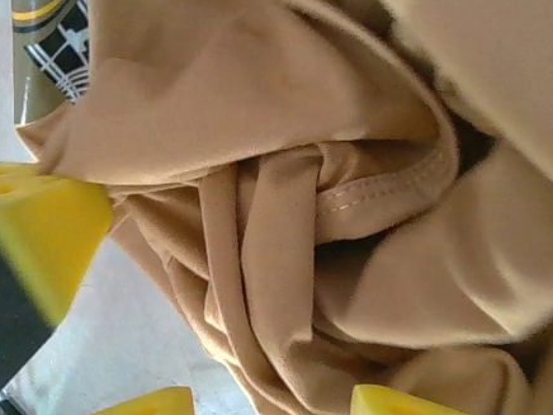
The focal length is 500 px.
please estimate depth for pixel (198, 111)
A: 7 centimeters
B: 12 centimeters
B

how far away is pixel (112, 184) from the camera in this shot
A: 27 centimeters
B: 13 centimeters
B

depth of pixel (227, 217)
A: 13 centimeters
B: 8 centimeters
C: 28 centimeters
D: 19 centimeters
A

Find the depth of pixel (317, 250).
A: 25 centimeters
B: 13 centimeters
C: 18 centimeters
B

